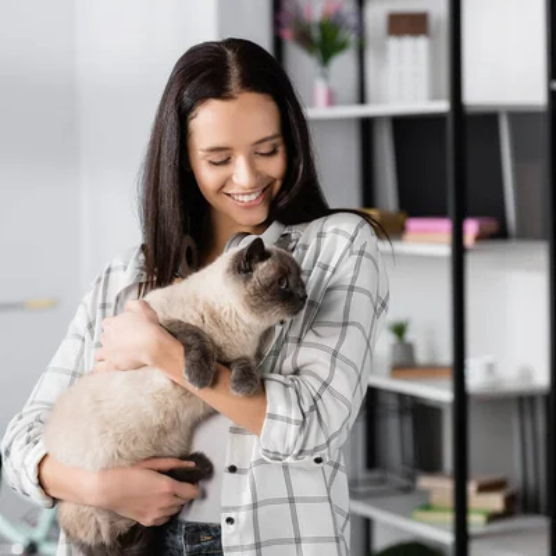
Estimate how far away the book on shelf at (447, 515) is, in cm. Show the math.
Edges: (412, 511), (491, 519)
Real size ≈ 23.0 cm
Apparent size = sqrt((491 - 412)^2 + (519 - 511)^2) = 79 px
Focal length ≈ 1160 px
Distance = focal length * real size / apparent size = 1160 * 23.0 / 79 = 337.7 cm
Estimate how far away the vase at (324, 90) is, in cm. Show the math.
Edges: (322, 67), (322, 108)
Real size ≈ 13.2 cm
Apparent size = 108 - 67 = 41 px
Distance = focal length * real size / apparent size = 1160 * 13.2 / 41 = 373.5 cm
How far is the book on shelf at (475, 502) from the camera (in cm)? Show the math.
Edges: (428, 500), (516, 499)
Real size ≈ 24.7 cm
Apparent size = sqrt((516 - 428)^2 + (500 - 499)^2) = 88 px
Distance = focal length * real size / apparent size = 1160 * 24.7 / 88 = 325.6 cm
